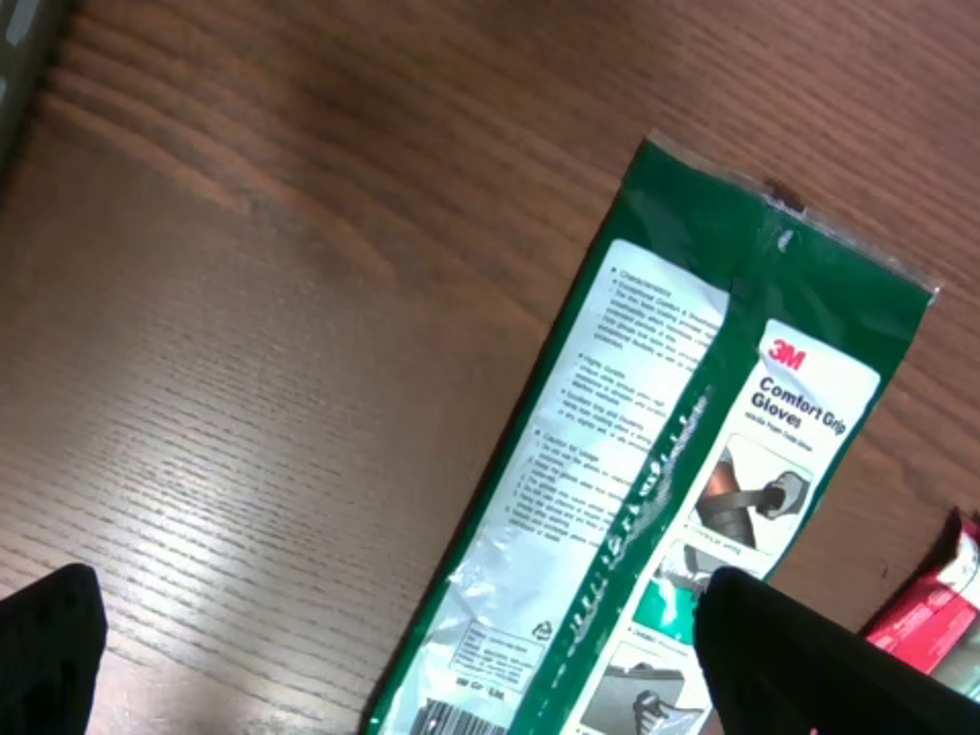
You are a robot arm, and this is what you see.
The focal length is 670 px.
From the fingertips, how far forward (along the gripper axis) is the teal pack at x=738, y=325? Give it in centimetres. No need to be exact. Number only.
17
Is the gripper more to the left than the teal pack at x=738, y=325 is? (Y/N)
Y
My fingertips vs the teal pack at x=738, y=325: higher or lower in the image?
lower
